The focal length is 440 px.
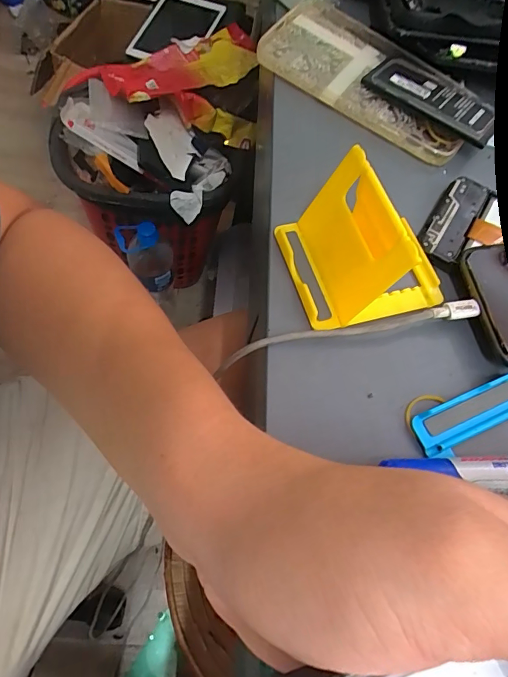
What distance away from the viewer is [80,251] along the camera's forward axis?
9.97 inches

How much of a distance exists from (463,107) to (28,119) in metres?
1.28

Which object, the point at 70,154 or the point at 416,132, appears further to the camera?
the point at 70,154

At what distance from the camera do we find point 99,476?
15.07 inches

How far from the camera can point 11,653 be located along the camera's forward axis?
1.121ft

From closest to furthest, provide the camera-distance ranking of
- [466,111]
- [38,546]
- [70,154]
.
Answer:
[466,111]
[38,546]
[70,154]

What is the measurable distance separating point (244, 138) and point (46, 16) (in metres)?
1.02

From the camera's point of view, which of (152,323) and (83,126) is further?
(83,126)

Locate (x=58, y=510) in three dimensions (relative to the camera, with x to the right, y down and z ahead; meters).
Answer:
(-0.164, 0.144, 0.369)

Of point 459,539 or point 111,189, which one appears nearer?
point 459,539

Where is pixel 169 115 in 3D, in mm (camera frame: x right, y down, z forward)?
(-142, -374, 732)

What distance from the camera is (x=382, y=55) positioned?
1.077 feet

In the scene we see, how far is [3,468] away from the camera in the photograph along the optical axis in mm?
374

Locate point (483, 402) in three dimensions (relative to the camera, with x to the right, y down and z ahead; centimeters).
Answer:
(11.6, 3.3, 22.8)

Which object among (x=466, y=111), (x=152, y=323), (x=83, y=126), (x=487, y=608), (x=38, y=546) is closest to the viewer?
(x=487, y=608)

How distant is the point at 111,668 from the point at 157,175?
0.81 metres

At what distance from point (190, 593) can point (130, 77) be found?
800mm

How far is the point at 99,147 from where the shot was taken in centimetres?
67.5

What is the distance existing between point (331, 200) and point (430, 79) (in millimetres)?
167

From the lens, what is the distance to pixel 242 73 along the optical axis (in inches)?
28.73

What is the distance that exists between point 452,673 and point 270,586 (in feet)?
0.16

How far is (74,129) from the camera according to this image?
0.67 m

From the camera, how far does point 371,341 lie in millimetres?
242
